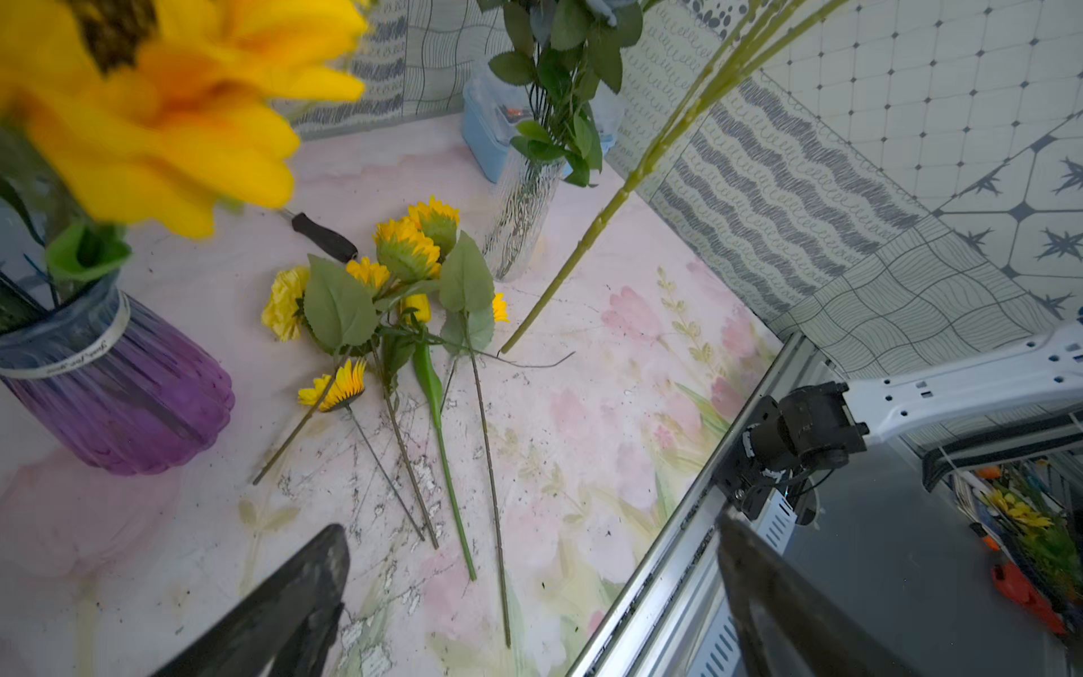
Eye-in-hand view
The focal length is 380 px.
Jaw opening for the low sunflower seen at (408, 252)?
Something like 2.5 inches.

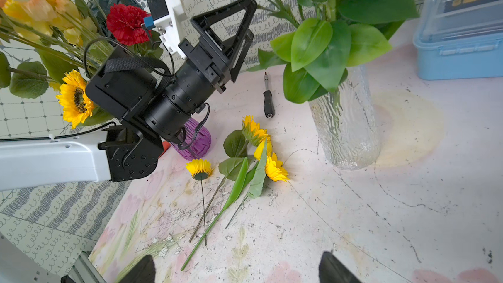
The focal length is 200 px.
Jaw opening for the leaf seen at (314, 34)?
Something like 1.2 inches.

